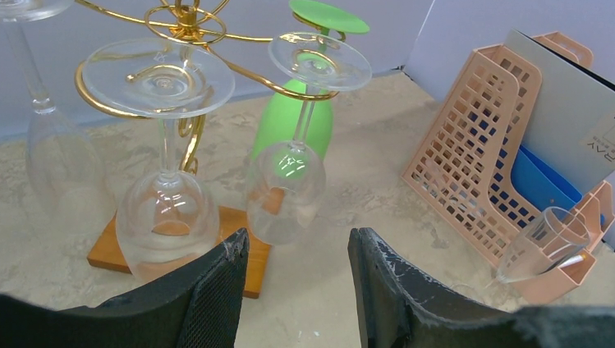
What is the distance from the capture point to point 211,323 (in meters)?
0.094

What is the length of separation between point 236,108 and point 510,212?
1.804 feet

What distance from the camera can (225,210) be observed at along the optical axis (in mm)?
522

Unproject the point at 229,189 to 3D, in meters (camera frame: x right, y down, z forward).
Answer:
(-0.125, 0.025, 0.574)

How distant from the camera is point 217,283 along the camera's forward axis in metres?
0.100

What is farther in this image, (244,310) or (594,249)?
(594,249)

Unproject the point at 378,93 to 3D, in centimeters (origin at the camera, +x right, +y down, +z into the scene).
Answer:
(18.0, -20.1, 87.8)

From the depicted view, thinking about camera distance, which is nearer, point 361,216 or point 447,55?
point 361,216

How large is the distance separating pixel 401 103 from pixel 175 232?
2.422 feet

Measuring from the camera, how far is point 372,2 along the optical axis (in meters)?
0.800

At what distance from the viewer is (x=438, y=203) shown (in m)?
0.631

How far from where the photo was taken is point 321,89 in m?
0.216

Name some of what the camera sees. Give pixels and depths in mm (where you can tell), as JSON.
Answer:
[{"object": "clear glass", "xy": [548, 241]}, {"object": "organizer", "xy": [482, 173], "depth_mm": 540}]

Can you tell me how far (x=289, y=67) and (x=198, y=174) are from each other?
1.343 ft

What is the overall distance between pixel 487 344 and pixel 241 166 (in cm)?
59.2

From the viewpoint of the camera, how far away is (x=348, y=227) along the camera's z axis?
1.877 feet

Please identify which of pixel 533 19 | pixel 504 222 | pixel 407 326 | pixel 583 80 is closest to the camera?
pixel 407 326

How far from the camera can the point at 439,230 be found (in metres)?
0.610
